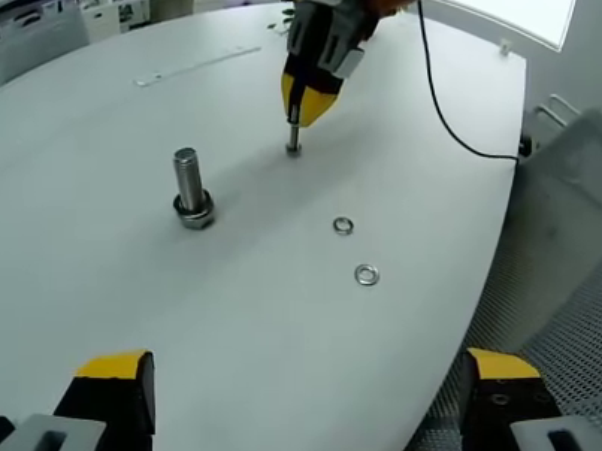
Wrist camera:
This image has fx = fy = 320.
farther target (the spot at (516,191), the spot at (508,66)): spot at (508,66)
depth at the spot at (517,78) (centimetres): 87.5
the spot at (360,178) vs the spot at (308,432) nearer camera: spot at (308,432)
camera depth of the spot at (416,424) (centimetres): 16.3
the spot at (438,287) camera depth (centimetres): 24.1
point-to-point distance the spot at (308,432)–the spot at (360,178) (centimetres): 24.9
